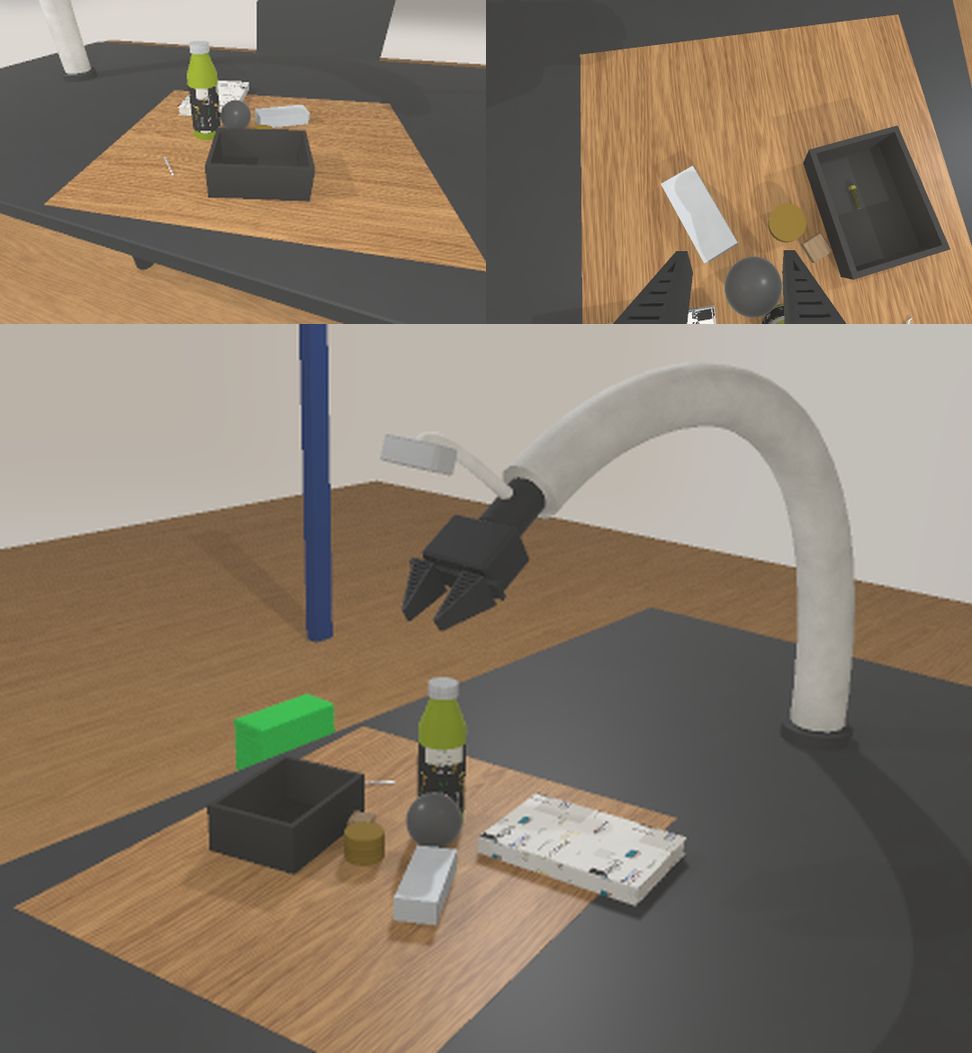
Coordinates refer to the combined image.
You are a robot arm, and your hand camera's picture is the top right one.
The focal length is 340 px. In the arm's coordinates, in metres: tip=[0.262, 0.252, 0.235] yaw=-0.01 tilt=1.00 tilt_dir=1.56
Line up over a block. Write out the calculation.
Block: at (699, 214)
Spot straight below the gripper: (750, 259)
Error right in the picture ≈ -0.054 m
Error up in the picture ≈ 0.046 m
Picture right, in the arm's axes = (cos(yaw), sin(yaw)) = (cos(-0.01), sin(-0.01)) = (1.000, -0.010)
Picture up, in the arm's axes = (-sin(yaw), cos(yaw)) = (0.010, 1.000)
Move = error right * picture right + error up * picture up = -0.054 * (1.000, -0.010) + 0.046 * (0.010, 1.000) = (-0.054, 0.047) m
Goal = tip + move = (0.262, 0.252) + (-0.054, 0.047) = (0.208, 0.299) m
Length of the move = sqrt((-0.054)^2 + 0.047^2) = 0.072 m
Lined up already (within 0.02 m)? 0.072 >= 0.02, so no
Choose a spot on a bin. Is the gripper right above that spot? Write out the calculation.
Bin: at (882, 202)
Spot straight below the gripper: (750, 259)
Error right in the picture ≈ 0.148 m
Error up in the picture ≈ 0.061 m
Picture right, in the arm's axes = (cos(yaw), sin(yaw)) = (cos(-0.01), sin(-0.01)) = (1.000, -0.010)
Picture up, in the arm's axes = (-sin(yaw), cos(yaw)) = (0.010, 1.000)
Move = error right * picture right + error up * picture up = 0.148 * (1.000, -0.010) + 0.061 * (0.010, 1.000) = (0.149, 0.060) m
Goal = tip + move = (0.262, 0.252) + (0.149, 0.060) = (0.411, 0.312) m
Length of the move = sqrt(0.149^2 + 0.060^2) = 0.161 m
Lined up (within 0.02 m)? 0.161 >= 0.02, so no
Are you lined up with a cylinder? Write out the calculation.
Cylinder: at (786, 222)
Spot straight below the gripper: (750, 259)
Error right in the picture ≈ 0.038 m
Error up in the picture ≈ 0.037 m
Picture right, in the arm's axes = (cos(yaw), sin(yaw)) = (cos(-0.01), sin(-0.01)) = (1.000, -0.010)
Picture up, in the arm's axes = (-sin(yaw), cos(yaw)) = (0.010, 1.000)
Move = error right * picture right + error up * picture up = 0.038 * (1.000, -0.010) + 0.037 * (0.010, 1.000) = (0.038, 0.037) m
Goal = tip + move = (0.262, 0.252) + (0.038, 0.037) = (0.300, 0.289) m
Length of the move = sqrt(0.038^2 + 0.037^2) = 0.053 m
Lined up (within 0.02 m)? 0.053 >= 0.02, so no
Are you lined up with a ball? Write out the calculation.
Ball: at (752, 287)
Spot straight below the gripper: (750, 259)
Error right in the picture ≈ 0.002 m
Error up in the picture ≈ -0.024 m
Picture right, in the arm's axes = (cos(yaw), sin(yaw)) = (cos(-0.01), sin(-0.01)) = (1.000, -0.010)
Picture up, in the arm's axes = (-sin(yaw), cos(yaw)) = (0.010, 1.000)
Move = error right * picture right + error up * picture up = 0.002 * (1.000, -0.010) + (-0.024) * (0.010, 1.000) = (0.002, -0.024) m
Goal = tip + move = (0.262, 0.252) + (0.002, -0.024) = (0.264, 0.228) m
Length of the move = sqrt(0.002^2 + (-0.024)^2) = 0.024 m
Lined up (within 0.02 m)? 0.024 >= 0.02, so no
